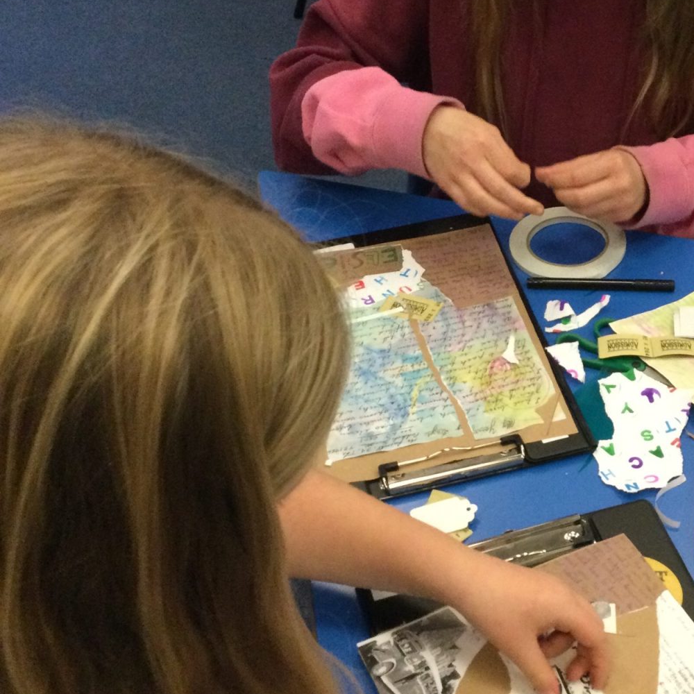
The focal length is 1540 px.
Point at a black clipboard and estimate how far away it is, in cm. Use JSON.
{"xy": [488, 450], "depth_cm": 132.2}
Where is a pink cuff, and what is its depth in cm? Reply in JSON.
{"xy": [368, 121], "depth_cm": 157.5}
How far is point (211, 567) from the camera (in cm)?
91.1
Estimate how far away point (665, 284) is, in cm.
150.2
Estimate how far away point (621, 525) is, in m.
1.265
